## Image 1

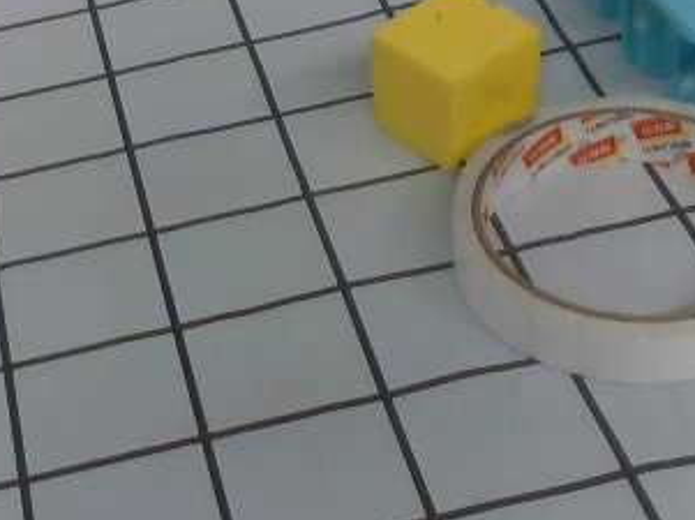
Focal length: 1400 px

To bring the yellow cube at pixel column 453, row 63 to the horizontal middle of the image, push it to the left.
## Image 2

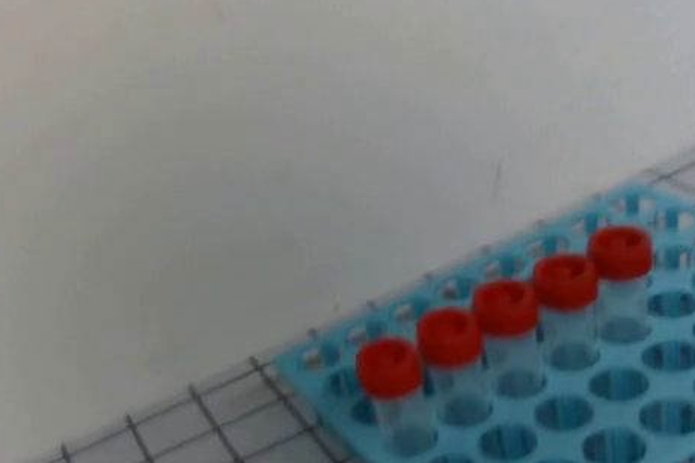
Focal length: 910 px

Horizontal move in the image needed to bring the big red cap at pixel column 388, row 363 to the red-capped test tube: right.
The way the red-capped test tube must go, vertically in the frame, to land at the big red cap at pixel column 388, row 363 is down.
